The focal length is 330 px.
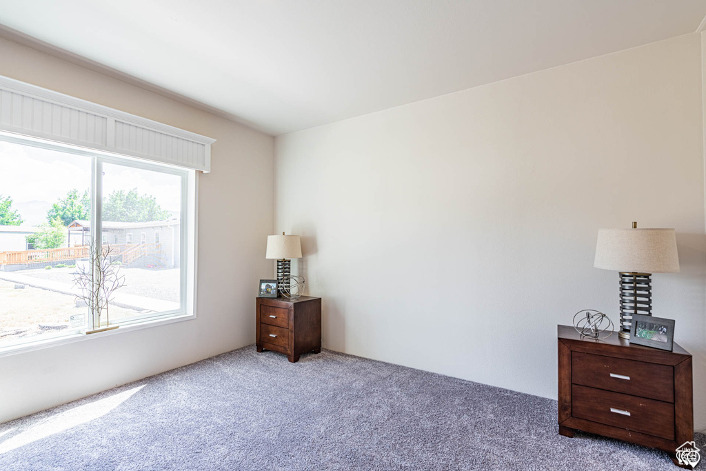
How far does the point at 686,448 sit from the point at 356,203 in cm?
299

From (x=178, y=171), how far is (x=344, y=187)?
1.74m

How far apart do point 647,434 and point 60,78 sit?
459cm

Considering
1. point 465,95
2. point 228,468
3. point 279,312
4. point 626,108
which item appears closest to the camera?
point 228,468

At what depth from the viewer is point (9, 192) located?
2387mm

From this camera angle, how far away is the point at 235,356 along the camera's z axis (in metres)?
3.61

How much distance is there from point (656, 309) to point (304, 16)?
9.88 feet

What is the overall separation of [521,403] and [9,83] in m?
4.26

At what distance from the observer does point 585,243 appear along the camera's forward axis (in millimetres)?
2504

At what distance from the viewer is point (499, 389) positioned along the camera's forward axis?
277 cm

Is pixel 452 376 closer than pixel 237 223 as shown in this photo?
Yes

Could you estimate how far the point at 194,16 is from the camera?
2.05 m

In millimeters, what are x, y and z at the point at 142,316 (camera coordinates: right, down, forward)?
(-1986, 760, 3154)

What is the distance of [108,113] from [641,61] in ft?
13.4

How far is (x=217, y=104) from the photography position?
338cm

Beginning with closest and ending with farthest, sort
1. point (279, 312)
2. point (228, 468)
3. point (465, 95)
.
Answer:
point (228, 468)
point (465, 95)
point (279, 312)

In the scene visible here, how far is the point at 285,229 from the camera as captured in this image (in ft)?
14.0

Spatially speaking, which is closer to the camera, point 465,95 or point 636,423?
point 636,423

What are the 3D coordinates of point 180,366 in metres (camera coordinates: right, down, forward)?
(-1.71, 1.30, 3.32)

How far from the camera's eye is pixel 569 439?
6.88ft

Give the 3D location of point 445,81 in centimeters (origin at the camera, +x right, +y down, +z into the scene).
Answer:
(80, -133, 289)

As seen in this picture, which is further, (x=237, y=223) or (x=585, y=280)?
(x=237, y=223)

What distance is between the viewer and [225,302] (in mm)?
3779
